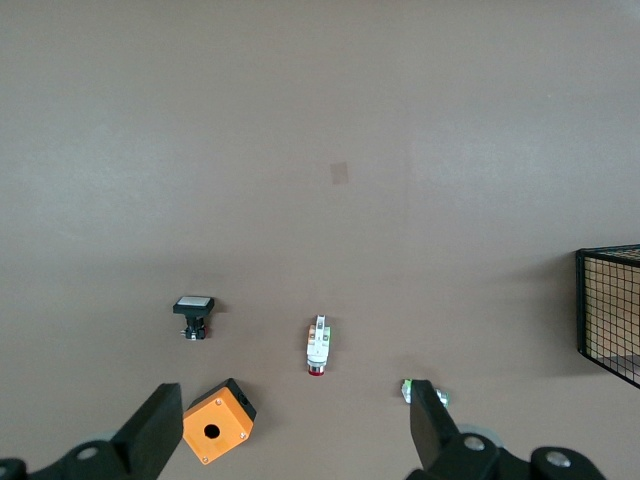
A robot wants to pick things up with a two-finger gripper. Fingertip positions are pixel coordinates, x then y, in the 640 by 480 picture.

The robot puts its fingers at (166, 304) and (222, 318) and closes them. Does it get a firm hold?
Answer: Yes

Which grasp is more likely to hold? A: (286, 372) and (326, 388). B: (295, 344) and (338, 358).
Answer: B

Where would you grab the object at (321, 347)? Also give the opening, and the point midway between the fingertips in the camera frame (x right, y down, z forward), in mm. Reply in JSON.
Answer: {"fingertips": [[301, 343], [335, 347]], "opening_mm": 50, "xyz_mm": [-7, 148, 568]}

